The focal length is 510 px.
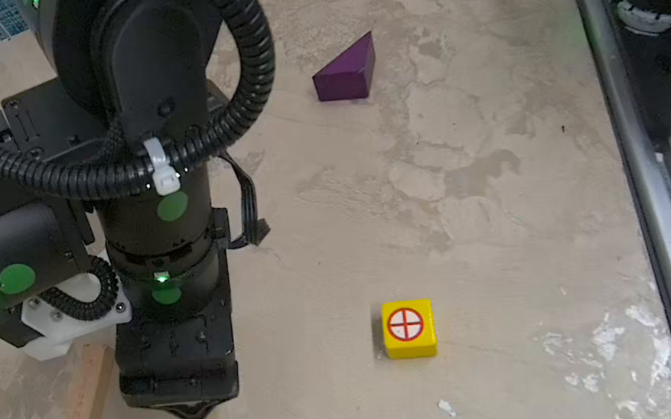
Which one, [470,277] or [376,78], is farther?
[376,78]

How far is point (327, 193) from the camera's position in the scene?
0.43 m

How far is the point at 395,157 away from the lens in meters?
0.43

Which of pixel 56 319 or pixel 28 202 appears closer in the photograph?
pixel 28 202

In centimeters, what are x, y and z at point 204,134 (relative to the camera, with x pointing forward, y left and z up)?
(17.9, 4.6, 2.5)

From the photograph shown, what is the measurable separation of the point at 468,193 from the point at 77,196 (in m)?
0.29

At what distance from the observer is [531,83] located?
43.8 centimetres

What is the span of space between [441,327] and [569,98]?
0.18 meters

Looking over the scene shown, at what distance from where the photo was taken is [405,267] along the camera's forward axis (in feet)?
1.25

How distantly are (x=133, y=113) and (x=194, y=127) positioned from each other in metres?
0.02

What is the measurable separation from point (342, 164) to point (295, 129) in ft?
0.20

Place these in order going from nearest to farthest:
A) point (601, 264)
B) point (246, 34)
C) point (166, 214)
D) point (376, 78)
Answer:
1. point (246, 34)
2. point (166, 214)
3. point (601, 264)
4. point (376, 78)

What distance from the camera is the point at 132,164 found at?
0.566ft

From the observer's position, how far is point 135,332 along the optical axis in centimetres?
26.2

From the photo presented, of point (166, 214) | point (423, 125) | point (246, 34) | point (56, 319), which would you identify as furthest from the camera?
point (423, 125)

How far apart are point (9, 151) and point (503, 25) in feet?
1.32

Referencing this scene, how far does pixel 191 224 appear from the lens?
0.740 feet

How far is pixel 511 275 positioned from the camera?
1.201 ft

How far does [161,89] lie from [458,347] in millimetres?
253

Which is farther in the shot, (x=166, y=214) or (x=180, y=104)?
(x=166, y=214)

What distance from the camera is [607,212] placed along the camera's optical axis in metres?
0.38

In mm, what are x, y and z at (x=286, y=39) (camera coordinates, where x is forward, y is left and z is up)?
(532, 54, 156)

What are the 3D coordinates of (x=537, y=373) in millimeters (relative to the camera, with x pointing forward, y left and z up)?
(333, -108, -89)
